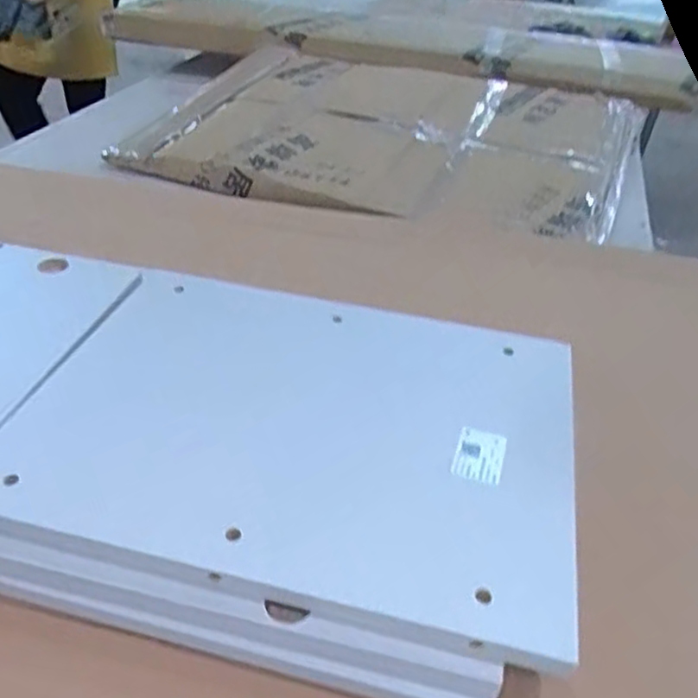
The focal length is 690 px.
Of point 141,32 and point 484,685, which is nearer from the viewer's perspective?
point 484,685

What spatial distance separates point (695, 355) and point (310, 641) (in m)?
0.540

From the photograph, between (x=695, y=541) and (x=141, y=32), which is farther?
(x=141, y=32)

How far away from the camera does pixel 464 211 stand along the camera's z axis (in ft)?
3.513

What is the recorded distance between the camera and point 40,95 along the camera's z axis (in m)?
2.262

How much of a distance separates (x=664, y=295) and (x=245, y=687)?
65.7 cm

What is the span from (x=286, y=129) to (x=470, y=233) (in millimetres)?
467

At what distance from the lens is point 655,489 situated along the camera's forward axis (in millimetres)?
666

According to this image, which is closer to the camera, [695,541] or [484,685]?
[484,685]

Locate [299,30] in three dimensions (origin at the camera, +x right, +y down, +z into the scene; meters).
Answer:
(-0.120, -0.767, 1.658)

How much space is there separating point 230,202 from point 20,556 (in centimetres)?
72.8

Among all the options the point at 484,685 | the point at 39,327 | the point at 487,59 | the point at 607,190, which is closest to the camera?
the point at 484,685

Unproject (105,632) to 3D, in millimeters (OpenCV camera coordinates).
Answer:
(-177, 206, 500)

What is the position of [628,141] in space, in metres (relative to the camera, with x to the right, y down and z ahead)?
(0.538, -0.400, 1.325)

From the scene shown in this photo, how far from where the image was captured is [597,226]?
1.083m

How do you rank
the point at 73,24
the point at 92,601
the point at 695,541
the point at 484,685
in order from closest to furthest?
the point at 484,685, the point at 92,601, the point at 695,541, the point at 73,24

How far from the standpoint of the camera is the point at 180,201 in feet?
3.717

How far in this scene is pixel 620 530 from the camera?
65.8cm

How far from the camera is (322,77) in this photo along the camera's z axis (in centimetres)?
152.9

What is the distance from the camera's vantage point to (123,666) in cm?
49.0

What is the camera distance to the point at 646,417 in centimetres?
70.9

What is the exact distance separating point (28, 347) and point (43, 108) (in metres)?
1.679

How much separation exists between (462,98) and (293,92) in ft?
1.271
